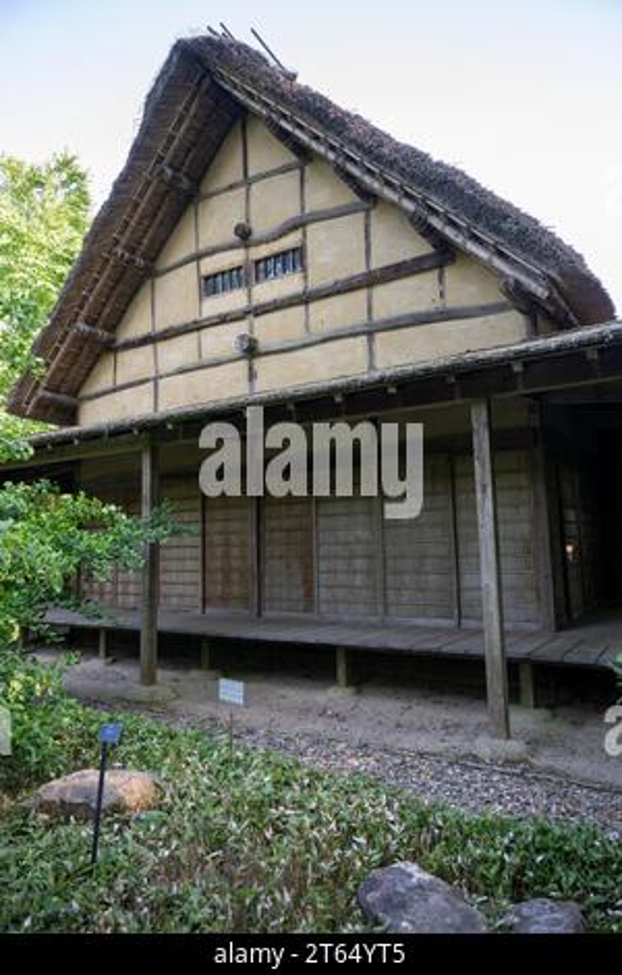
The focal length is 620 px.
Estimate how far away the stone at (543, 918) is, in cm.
274.2
